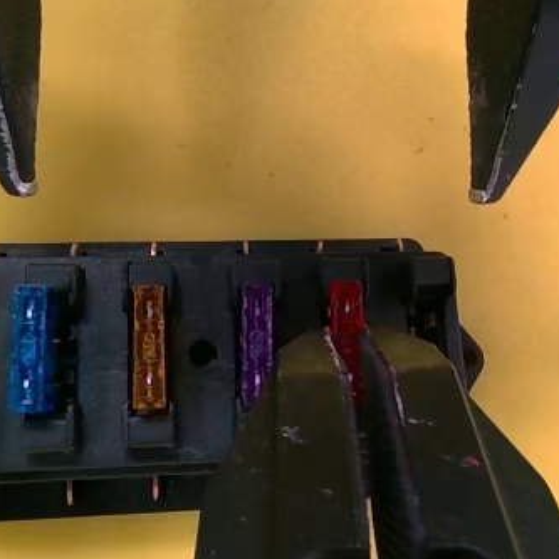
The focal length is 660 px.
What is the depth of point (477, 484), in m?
0.063
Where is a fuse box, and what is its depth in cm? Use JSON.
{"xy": [78, 380], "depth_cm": 10.7}
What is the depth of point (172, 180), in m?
0.136
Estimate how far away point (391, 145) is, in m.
0.143
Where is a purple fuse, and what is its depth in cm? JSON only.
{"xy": [257, 296], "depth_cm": 11.3}
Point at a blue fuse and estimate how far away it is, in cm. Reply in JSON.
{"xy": [32, 366], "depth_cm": 10.1}
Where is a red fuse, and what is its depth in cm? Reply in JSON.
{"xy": [346, 292], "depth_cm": 11.3}
